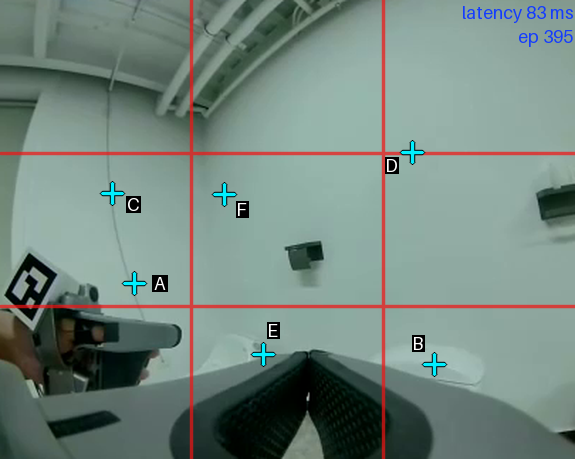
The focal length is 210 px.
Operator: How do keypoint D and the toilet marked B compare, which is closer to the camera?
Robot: The toilet marked B.
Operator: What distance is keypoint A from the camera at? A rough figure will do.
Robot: Roughly 142 cm.
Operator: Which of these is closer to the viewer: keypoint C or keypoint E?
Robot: Keypoint E.
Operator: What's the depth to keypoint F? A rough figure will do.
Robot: Roughly 177 cm.
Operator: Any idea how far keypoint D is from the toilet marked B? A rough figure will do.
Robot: Roughly 81 cm.
